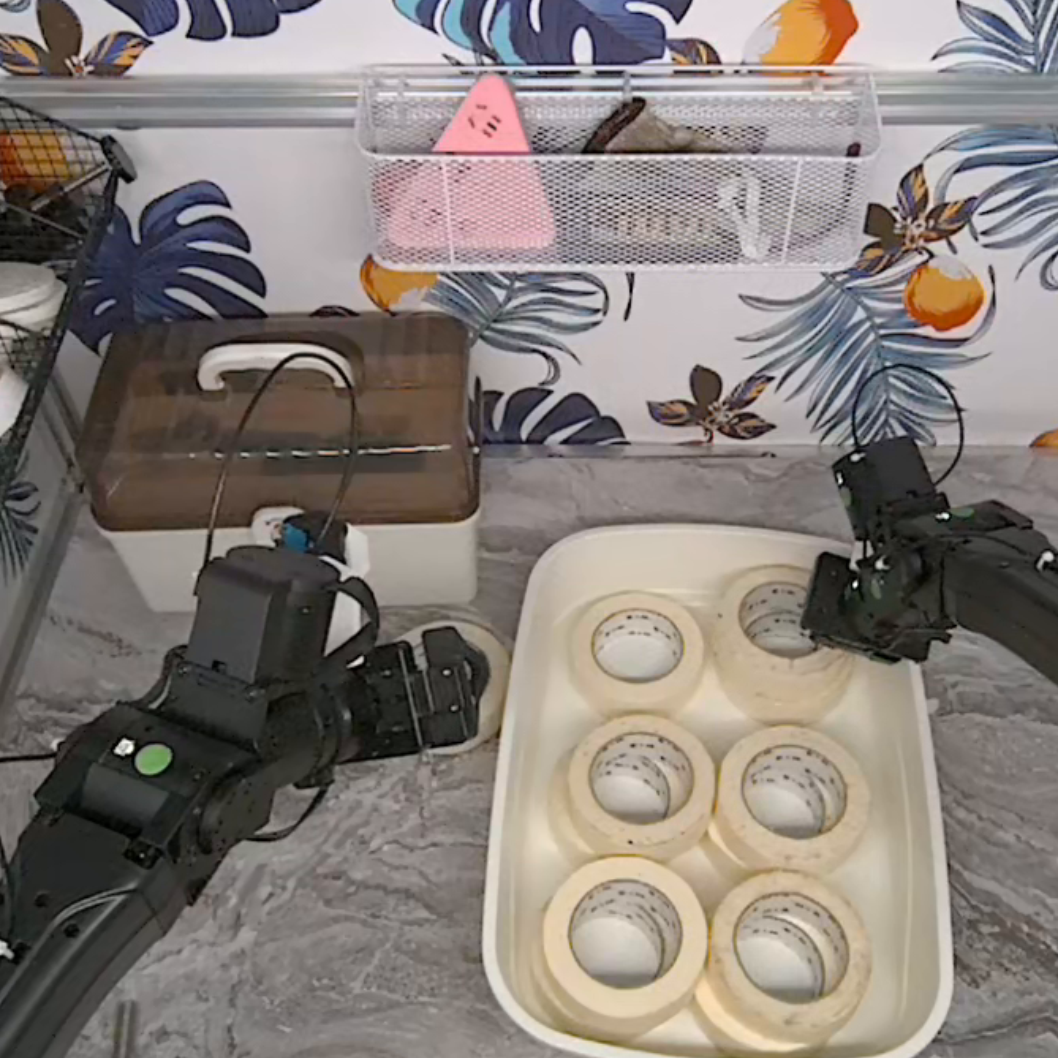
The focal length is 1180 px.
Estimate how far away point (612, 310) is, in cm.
113.3
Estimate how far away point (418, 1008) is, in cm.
87.6
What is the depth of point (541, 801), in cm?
95.5
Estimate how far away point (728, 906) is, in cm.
84.6
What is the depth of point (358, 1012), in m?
0.874
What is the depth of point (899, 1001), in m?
0.861
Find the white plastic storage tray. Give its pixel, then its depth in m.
(709, 851), 0.932 m
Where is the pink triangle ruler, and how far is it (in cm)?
(479, 192), 88.5 cm
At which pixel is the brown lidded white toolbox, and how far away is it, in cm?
(380, 435), 93.4 cm
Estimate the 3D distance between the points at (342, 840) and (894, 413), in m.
0.705
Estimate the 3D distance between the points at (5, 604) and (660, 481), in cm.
65.9
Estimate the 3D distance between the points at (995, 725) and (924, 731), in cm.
14.0
